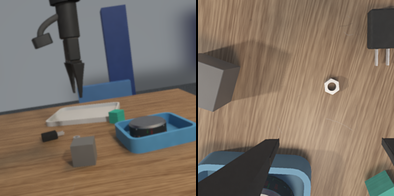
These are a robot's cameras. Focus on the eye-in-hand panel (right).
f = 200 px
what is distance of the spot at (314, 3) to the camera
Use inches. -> Roughly 8.5 inches.
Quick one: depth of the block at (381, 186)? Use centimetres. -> Approximately 23.3 centimetres.
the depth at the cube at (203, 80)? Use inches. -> Roughly 8.0 inches.
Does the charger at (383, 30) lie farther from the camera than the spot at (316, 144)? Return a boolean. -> false
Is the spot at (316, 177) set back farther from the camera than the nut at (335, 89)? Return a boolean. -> true
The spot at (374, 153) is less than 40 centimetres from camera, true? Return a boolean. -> true
